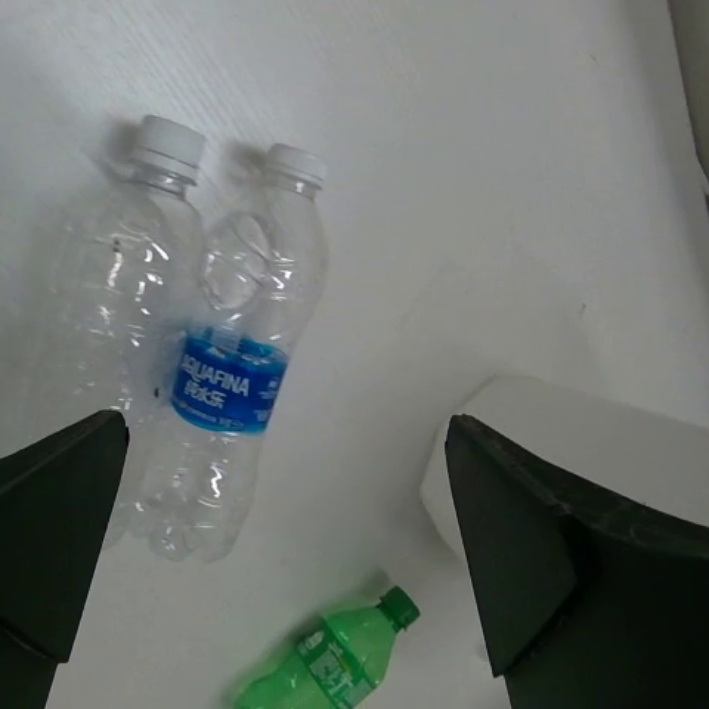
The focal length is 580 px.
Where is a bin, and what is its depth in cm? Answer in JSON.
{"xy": [581, 445], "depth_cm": 36.2}
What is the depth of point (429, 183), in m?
0.382
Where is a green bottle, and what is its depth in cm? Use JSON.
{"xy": [330, 666], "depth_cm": 42.0}
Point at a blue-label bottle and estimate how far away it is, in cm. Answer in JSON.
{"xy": [229, 401], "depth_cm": 29.5}
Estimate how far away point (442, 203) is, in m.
0.392
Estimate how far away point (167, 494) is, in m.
0.358
